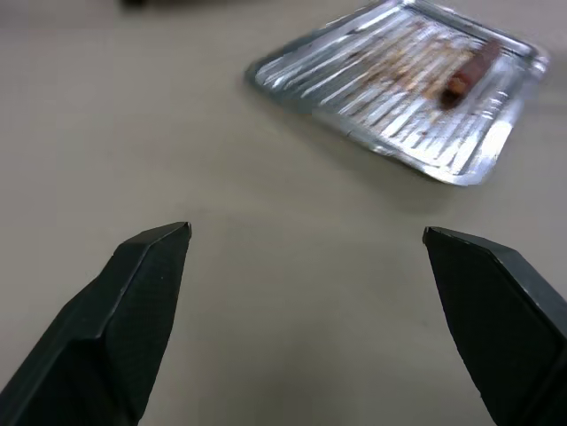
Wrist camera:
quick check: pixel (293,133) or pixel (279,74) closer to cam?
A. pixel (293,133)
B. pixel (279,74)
A
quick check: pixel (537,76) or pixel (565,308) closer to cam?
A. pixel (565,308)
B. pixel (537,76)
A
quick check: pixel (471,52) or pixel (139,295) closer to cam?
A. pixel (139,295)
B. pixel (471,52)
A
